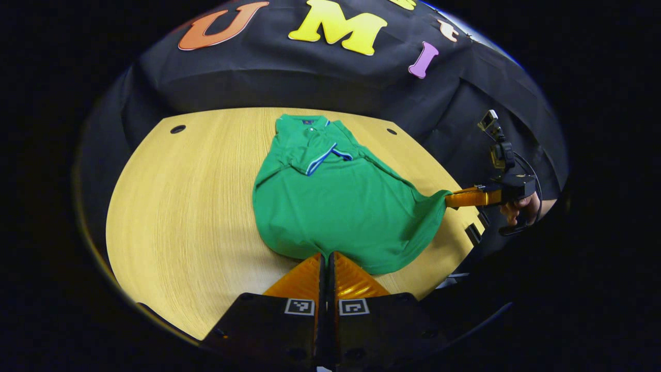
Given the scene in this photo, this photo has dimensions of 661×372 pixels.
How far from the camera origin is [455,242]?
29.4 centimetres

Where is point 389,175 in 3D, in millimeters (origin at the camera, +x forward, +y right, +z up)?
(380, 147, 35)

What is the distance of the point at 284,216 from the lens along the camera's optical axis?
0.235m

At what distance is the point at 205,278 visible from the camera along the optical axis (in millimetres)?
132

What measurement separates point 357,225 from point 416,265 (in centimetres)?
14.1

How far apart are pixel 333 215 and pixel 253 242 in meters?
0.131

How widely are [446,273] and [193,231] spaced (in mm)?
453

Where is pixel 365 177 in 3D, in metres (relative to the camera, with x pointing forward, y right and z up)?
(0.348, 0.078, 0.025)

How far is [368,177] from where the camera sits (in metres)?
0.354

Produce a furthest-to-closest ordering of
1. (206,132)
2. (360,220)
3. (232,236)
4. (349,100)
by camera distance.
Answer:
(349,100)
(206,132)
(360,220)
(232,236)

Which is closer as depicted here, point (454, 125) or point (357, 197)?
point (357, 197)

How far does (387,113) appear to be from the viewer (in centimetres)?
71.7

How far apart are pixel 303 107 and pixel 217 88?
0.350 metres

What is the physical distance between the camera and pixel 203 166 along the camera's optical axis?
0.251 metres

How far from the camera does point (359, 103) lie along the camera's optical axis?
0.621 m

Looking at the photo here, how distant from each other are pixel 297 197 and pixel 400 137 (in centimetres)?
56.4

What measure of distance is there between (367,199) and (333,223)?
0.093m

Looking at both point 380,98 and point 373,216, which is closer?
point 373,216

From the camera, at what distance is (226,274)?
15.0 centimetres

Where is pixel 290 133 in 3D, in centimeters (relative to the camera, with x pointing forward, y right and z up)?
(38.5, -9.6, 15.7)

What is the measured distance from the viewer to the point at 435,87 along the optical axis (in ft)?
2.007

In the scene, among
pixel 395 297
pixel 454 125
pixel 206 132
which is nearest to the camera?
pixel 395 297
